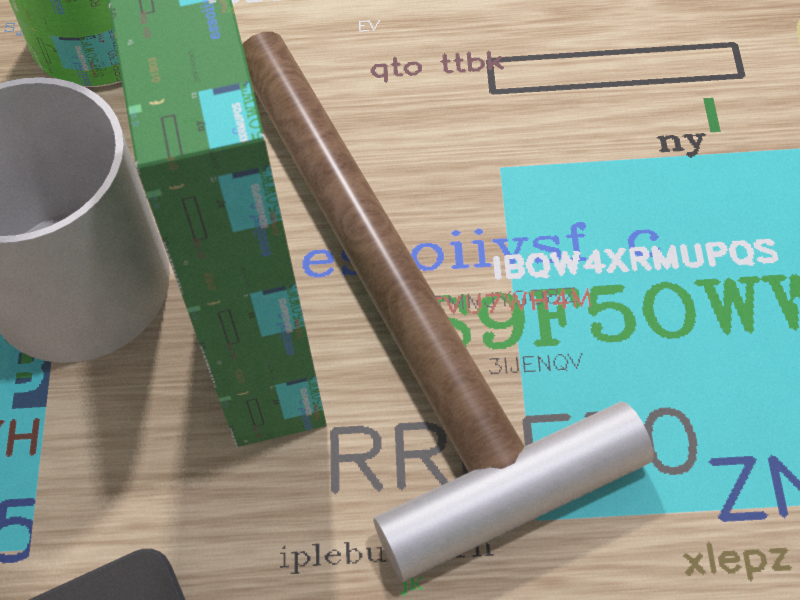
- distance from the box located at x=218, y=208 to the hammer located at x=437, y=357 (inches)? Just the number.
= 6.0
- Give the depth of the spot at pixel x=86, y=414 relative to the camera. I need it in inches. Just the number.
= 22.0
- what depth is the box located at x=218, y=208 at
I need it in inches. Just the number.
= 16.1
